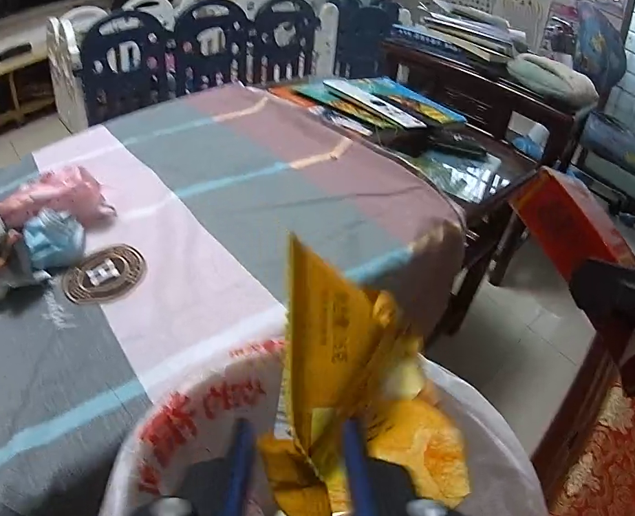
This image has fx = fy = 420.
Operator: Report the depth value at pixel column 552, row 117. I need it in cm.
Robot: Close to 80.7 centimeters.
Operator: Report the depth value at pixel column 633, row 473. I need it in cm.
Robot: Close to 32.9 centimeters.
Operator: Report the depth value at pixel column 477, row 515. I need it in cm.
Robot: Close to 25.4 centimeters.
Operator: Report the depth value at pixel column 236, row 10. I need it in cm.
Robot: Close to 152.7 centimeters.
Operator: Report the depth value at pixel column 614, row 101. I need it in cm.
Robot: Close to 160.4 centimeters.
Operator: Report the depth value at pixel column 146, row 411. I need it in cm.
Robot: Close to 25.3 centimeters.
